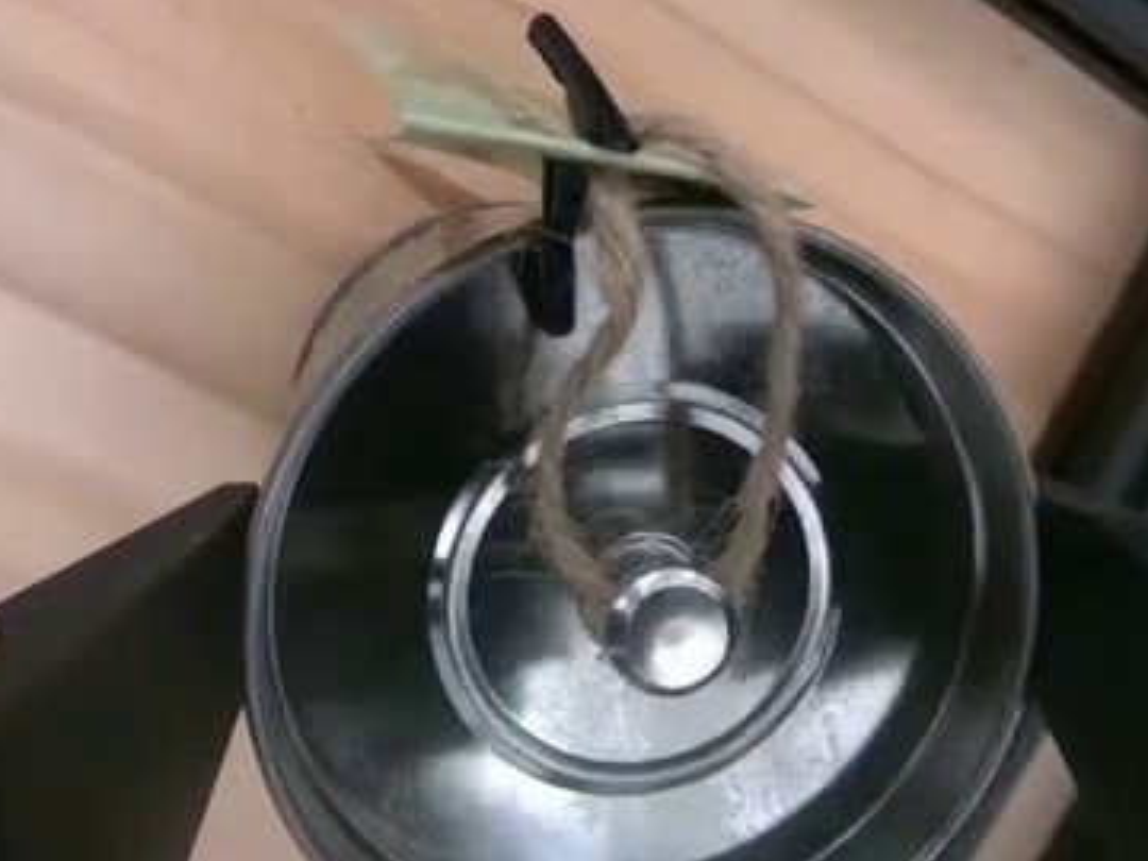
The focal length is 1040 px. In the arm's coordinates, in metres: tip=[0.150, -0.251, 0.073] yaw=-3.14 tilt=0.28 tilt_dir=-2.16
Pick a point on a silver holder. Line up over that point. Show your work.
Silver holder: pixel (639, 578)
Where the gripper would land: (631, 522)
Error right in the image ≈ -0.005 m
Error up in the image ≈ 0.001 m
Image right, in the arm's axes = (cos(yaw), sin(yaw)) = (cos(-3.14), sin(-3.14)) = (-1.000, -0.002)
Image up, in the arm's axes = (-sin(yaw), cos(yaw)) = (0.002, -1.000)
Move = error right * image right + error up * image up = -0.005 * (-1.000, -0.002) + 0.001 * (0.002, -1.000) = (0.005, -0.001) m
Target = tip + move = (0.150, -0.251) + (0.005, -0.001) = (0.155, -0.252) m
Distance to move = sqrt(0.005^2 + (-0.001)^2) = 0.005 m
Already lined up (within 0.02 m)? 0.005 < 0.02, so yes
